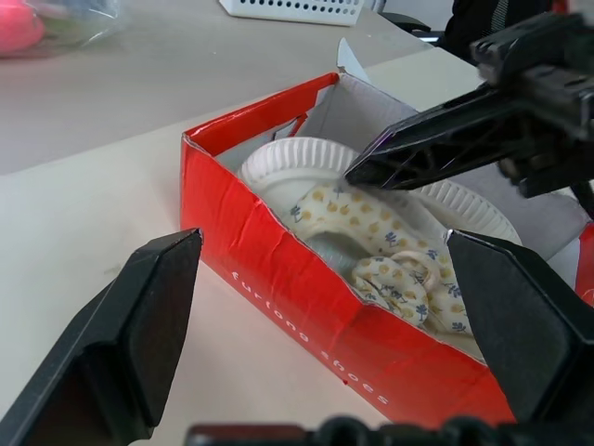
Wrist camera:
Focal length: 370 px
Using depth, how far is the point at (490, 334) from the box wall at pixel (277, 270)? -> Straight line: 0.102 meters.
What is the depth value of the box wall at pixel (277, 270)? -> 0.169 meters from the camera.
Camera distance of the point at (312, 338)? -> Somewhere near 0.181 meters.
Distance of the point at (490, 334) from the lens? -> It's roughly 0.082 meters from the lens.
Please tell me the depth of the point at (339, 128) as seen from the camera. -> Depth: 0.271 meters.
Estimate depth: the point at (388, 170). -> Approximately 0.162 meters.
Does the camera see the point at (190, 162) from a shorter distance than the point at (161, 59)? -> yes
